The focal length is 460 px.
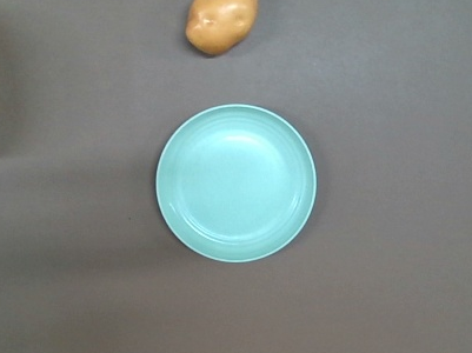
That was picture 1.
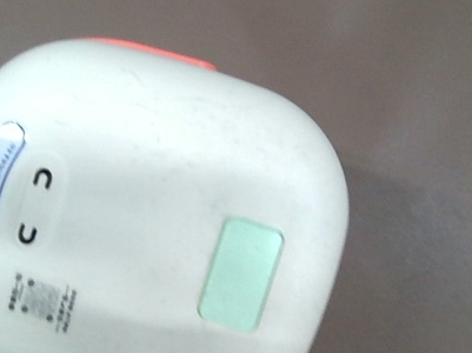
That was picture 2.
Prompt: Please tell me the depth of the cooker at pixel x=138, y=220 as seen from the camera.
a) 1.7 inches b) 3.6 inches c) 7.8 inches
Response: c

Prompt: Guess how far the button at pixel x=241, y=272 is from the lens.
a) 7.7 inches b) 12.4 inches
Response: a

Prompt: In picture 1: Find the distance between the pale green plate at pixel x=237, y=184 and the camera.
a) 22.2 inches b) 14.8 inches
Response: a

